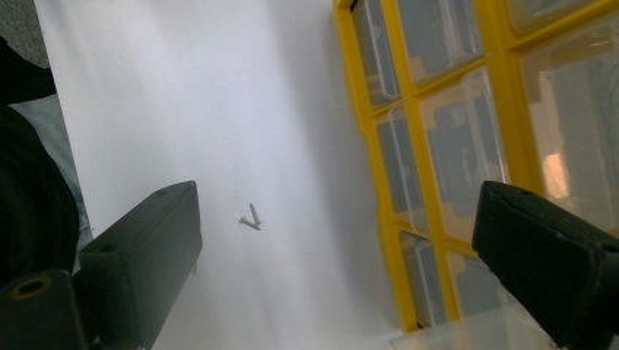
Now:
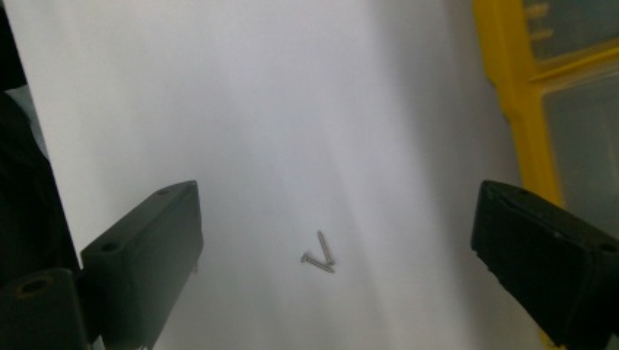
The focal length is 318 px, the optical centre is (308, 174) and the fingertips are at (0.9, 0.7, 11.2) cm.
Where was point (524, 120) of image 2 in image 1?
[368, 140]
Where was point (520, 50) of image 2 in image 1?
[364, 99]
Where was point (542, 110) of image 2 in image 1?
[376, 133]
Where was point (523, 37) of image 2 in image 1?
[365, 92]
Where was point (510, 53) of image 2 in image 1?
[360, 100]
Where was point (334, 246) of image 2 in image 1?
[260, 213]
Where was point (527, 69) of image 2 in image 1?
[368, 109]
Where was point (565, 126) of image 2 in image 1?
[385, 142]
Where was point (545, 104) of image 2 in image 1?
[377, 130]
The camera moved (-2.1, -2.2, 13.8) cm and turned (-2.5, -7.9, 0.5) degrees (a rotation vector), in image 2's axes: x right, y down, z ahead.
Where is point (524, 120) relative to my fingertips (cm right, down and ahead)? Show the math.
In image 1: (368, 140)
Lens distortion: small
Corrected for the turn = (368, 140) rotated by (2.5, 7.9, -0.5) degrees = (415, 124)
Shift in x = 415 - 524 = -109 px
Pixels from centre = 415 - 308 = 107 px
Depth = (focal length * move right - pixels from centre * move ahead) / shift = (318 * (-2.1) - 107 * 13.8) / (-109) = (-667.8 - 1476.6) / (-109) = -2144.4 / (-109) = 19.7 cm
Right of the camera = (x - centre x) * depth / focal length = (524 - 308) * 19.7 / 318 = 13.4 cm
Down from the camera = (y - centre y) * depth / focal length = (120 - 174) * 19.7 / 318 = -3.3 cm
Offset = (right, down, depth) - fingertips = (13.4, -3.3, 19.7) - (0.9, 0.7, 11.2) = (12.5, -4.0, 8.5) cm
Would the fingertips close on that exact spot? no
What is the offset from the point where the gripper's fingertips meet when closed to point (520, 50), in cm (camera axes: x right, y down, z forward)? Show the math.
In image 1: (364, 99)
Lens distortion: small
Corrected for the turn = (364, 99) rotated by (2.5, 7.9, -0.5) degrees = (411, 81)
Shift in x = 411 - 520 = -109 px
Pixels from centre = 411 - 308 = 103 px
Depth = (focal length * move right - pixels from centre * move ahead) / shift = (318 * (-2.1) - 103 * 13.8) / (-109) = (-667.8 - 1421.4) / (-109) = -2089.2 / (-109) = 19.2 cm
Right of the camera ~ 12.9 cm
Down from the camera ~ -7.6 cm
Offset = (right, down, depth) - fingertips = (12.9, -7.6, 19.2) - (0.9, 0.7, 11.2) = (12.0, -8.3, 8.0) cm
Would the fingertips close on that exact spot? no
